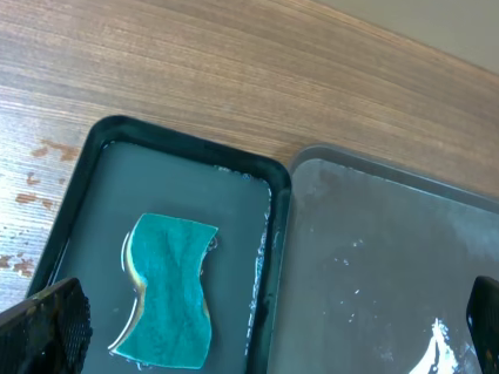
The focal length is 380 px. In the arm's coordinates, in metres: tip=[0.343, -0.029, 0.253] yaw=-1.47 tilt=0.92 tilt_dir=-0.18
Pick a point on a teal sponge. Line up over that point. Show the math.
Teal sponge: pixel (172, 292)
Where the gripper would land: (173, 318)
Gap right in the picture ≈ -0.003 m
Gap up in the picture ≈ 0.018 m
Picture right, in the arm's axes = (cos(yaw), sin(yaw)) = (cos(-1.47), sin(-1.47)) = (0.101, -0.995)
Picture up, in the arm's axes = (-sin(yaw), cos(yaw)) = (0.995, 0.101)
Move = gap right × picture right + gap up × picture up = -0.003 × (0.101, -0.995) + 0.018 × (0.995, 0.101) = (0.018, 0.005) m
Goal = tip + move = (0.343, -0.029) + (0.018, 0.005) = (0.361, -0.024) m
Distance to move = √(0.018² + 0.005²) = 0.019 m
Lined up before moving (within 0.02 m)? 0.019 < 0.02, so yes
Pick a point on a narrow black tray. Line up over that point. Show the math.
Narrow black tray: pixel (102, 145)
Where the gripper would land: (173, 318)
Gap right in the picture ≈ -0.078 m
Gap up in the picture ≈ 0.146 m
Picture right, in the arm's axes = (cos(yaw), sin(yaw)) = (cos(-1.47), sin(-1.47)) = (0.101, -0.995)
Picture up, in the arm's axes = (-sin(yaw), cos(yaw)) = (0.995, 0.101)
Move = gap right × picture right + gap up × picture up = -0.078 × (0.101, -0.995) + 0.146 × (0.995, 0.101) = (0.137, 0.092) m
Goal = tip + move = (0.343, -0.029) + (0.137, 0.092) = (0.480, 0.063) m
Distance to move = √(0.137² + 0.092²) = 0.165 m
Lined up before moving (within 0.02 m)? 0.165 ≥ 0.02, so no
